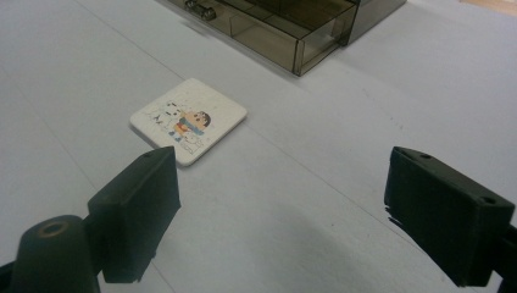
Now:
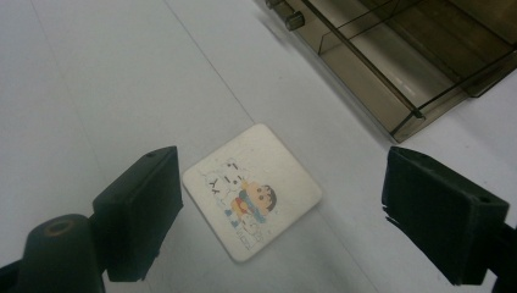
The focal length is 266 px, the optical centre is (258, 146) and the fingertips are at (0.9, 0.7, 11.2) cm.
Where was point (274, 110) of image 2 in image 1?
[202, 71]
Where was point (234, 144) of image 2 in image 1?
[172, 92]
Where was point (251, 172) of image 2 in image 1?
[187, 106]
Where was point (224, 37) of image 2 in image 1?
[156, 36]
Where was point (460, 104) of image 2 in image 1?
[336, 51]
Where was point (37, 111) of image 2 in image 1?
out of view
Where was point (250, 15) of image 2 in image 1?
[175, 22]
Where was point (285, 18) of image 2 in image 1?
[201, 13]
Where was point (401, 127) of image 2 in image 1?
[295, 60]
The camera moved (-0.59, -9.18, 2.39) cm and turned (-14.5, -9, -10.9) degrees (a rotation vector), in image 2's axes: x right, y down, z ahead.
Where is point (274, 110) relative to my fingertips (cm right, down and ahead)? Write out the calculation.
Same point in image 1: (202, 71)
Lens distortion: small
Corrected for the turn = (202, 71) rotated by (14.5, 9, 10.9) degrees = (264, -13)
Shift in y = -13 - 110 = -123 px
Pixels from centre = -13 - 146 = -159 px
Depth = (focal length · move down - pixels from centre · move ahead) / shift = (266 · (-9.18) - (-159) · 2.39) / (-123) = (-2441.88 - (-380.01)) / (-123) = -2061.87 / (-123) = 16.8 cm
Right of the camera = (x - centre x) · depth / focal length = (274 - 258) · 16.8 / 266 = 1.0 cm
Down from the camera = (y - centre y) · depth / focal length = (110 - 146) · 16.8 / 266 = -2.3 cm
From the fingertips = (right, down, depth) - fingertips = (1.0, -2.3, 16.8) - (0.9, 0.7, 11.2) = (0.1, -3.0, 5.6) cm
Is that point where the fingertips would close? no
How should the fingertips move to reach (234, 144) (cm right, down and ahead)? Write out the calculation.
Same point in image 1: (172, 92)
Lens distortion: small
Corrected for the turn = (172, 92) rotated by (14.5, 9, 10.9) degrees = (229, 7)
Shift in y = 7 - 144 = -137 px
Pixels from centre = 7 - 146 = -139 px
Depth = (focal length · move down - pixels from centre · move ahead) / shift = (266 · (-9.18) - (-139) · 2.39) / (-137) = (-2441.88 - (-332.21)) / (-137) = -2109.67 / (-137) = 15.4 cm
Right of the camera = (x - centre x) · depth / focal length = (234 - 258) · 15.4 / 266 = -1.4 cm
Down from the camera = (y - centre y) · depth / focal length = (144 - 146) · 15.4 / 266 = -0.1 cm
From the fingertips = (right, down, depth) - fingertips = (-1.4, -0.1, 15.4) - (0.9, 0.7, 11.2) = (-2.3, -0.8, 4.2) cm
Is that point where the fingertips would close? no
